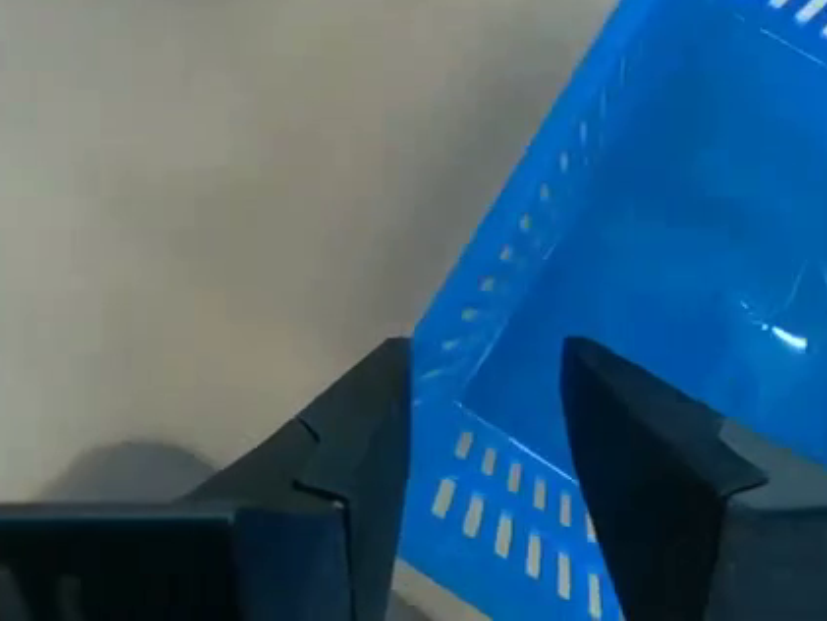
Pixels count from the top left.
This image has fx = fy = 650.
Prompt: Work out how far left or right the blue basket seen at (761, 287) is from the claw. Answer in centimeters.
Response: right by 7.2 cm

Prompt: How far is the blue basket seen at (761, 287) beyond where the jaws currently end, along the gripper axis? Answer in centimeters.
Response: 6.0 cm

